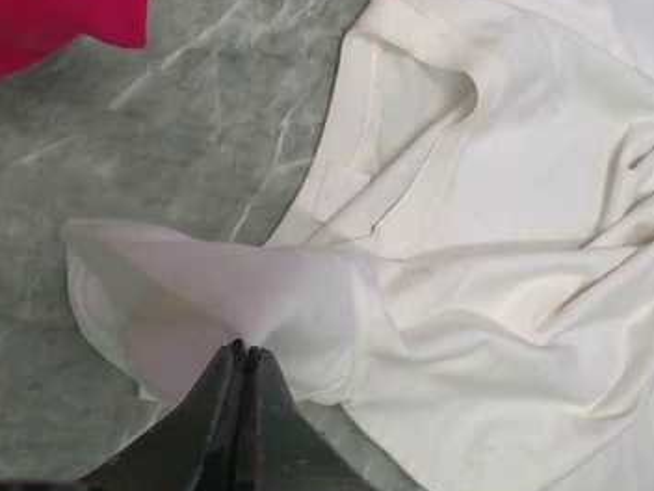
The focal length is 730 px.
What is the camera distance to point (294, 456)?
0.288ft

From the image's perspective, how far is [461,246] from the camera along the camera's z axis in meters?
0.424

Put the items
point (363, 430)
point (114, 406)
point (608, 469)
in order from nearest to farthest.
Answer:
1. point (114, 406)
2. point (363, 430)
3. point (608, 469)

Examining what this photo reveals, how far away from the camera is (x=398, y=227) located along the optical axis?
39.4 cm

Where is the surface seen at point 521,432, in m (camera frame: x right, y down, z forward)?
(0.122, 0.118, 0.461)

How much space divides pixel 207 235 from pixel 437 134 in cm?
14.7

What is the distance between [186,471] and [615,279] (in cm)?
46.9

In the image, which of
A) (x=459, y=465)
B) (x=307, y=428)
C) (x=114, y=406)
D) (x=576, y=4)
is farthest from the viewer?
(x=576, y=4)

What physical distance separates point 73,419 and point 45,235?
8.0 centimetres

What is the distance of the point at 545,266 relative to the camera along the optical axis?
0.461m

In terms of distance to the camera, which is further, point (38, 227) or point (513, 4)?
point (513, 4)

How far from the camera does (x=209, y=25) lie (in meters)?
0.328

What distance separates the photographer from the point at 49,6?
18.2 centimetres

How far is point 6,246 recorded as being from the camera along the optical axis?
28.5 centimetres

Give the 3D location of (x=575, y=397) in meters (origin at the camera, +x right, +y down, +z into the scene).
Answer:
(0.163, 0.100, 0.487)

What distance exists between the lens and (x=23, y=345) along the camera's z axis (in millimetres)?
290

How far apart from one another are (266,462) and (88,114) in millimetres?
248

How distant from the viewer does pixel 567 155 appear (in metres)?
0.467

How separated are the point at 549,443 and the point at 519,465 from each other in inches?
1.15

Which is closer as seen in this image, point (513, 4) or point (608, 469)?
point (513, 4)

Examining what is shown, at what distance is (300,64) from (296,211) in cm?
7.1

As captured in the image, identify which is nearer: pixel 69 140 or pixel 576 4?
pixel 69 140

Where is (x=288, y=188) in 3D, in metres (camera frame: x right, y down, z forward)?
(-0.019, -0.027, 0.357)
